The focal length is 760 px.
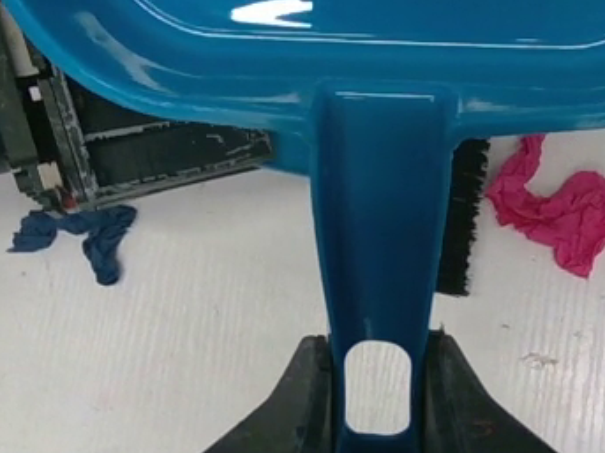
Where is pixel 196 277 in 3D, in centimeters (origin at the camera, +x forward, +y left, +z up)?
(42.7, 5.8, -2.8)

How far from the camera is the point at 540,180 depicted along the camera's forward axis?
0.39m

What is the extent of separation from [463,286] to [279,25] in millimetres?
287

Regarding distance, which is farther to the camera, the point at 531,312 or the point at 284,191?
the point at 284,191

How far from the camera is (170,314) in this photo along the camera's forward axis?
0.43 metres

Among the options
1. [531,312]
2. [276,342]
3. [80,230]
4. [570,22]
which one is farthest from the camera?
[80,230]

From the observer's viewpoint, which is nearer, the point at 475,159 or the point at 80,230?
the point at 475,159

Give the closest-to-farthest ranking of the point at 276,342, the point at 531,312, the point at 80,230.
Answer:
the point at 531,312
the point at 276,342
the point at 80,230

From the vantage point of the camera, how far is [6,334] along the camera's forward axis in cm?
44.7

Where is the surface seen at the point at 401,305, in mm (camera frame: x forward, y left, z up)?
(122, -16, -13)

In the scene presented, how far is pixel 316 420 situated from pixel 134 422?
0.35 meters

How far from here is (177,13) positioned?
0.12 metres

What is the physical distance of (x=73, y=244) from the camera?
0.45 meters

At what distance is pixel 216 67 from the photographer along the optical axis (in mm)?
120

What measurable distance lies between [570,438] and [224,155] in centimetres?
22.0

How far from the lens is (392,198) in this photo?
0.12 meters

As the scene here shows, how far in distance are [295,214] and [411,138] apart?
0.31 meters

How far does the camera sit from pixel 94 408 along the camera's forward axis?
1.410 ft

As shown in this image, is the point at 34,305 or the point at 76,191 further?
the point at 34,305

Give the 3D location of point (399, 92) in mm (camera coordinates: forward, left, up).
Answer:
(111, -14, 20)

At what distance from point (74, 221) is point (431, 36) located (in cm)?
36.0

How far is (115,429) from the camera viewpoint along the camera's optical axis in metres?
0.42

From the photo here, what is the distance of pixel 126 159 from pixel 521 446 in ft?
0.83
